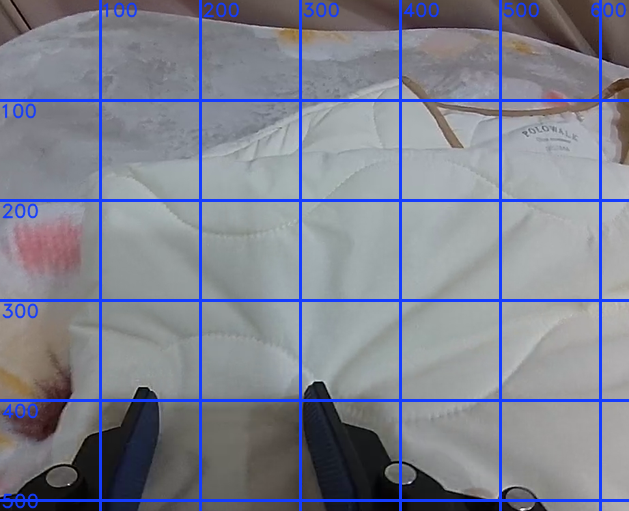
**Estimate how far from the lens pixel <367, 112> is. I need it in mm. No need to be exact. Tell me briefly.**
Somewhere near 210 mm.

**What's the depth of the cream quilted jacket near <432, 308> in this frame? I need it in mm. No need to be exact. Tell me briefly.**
Looks like 137 mm.

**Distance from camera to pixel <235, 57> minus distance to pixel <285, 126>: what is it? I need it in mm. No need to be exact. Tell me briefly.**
105 mm, approximately.

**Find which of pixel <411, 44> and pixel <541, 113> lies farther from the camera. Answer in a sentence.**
It would be pixel <411, 44>.

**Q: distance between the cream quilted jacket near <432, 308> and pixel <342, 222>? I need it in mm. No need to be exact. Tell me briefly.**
Approximately 41 mm.

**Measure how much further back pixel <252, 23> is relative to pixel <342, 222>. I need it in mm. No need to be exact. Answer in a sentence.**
The gap is 204 mm.

